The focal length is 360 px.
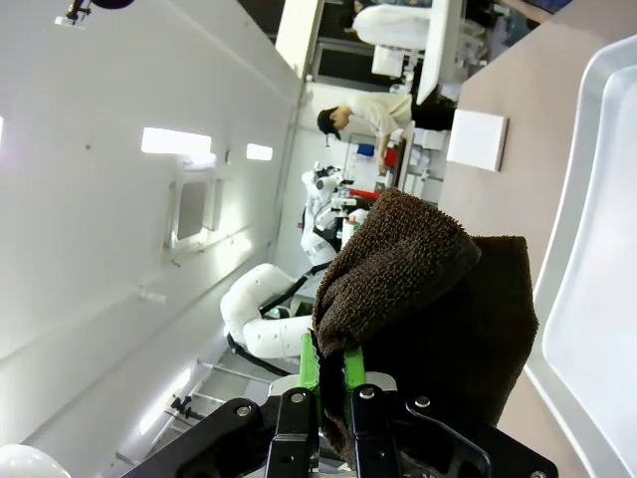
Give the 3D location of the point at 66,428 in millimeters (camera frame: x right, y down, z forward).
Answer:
(-1670, 1211, 1771)

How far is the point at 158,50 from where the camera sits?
82.64 inches

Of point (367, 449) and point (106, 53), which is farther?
point (106, 53)

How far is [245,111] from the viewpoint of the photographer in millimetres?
3862

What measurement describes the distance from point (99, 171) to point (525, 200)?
86.05 inches

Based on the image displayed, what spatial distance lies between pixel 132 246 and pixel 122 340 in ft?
2.360

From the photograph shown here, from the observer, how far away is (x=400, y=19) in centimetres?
318.1

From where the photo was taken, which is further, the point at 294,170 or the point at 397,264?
the point at 294,170

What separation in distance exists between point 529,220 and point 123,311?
2648 mm

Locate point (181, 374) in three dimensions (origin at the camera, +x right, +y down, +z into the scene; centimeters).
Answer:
(-143.4, 135.3, 347.1)

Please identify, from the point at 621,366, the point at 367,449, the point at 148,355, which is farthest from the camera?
the point at 148,355

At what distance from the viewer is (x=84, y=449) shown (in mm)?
1938

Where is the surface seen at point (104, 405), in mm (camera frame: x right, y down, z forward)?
(-1601, 1194, 2201)

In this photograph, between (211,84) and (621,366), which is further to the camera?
(211,84)

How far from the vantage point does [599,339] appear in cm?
25.7

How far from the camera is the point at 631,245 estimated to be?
0.235 metres

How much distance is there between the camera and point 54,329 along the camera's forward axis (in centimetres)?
168.5

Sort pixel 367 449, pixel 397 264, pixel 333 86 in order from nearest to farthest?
pixel 367 449
pixel 397 264
pixel 333 86

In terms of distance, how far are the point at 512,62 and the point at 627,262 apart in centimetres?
53.0

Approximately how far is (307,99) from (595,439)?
6.381m

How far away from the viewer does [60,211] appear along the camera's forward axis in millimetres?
1641

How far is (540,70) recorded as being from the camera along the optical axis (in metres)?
0.460

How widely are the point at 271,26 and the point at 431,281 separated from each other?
6.672 meters
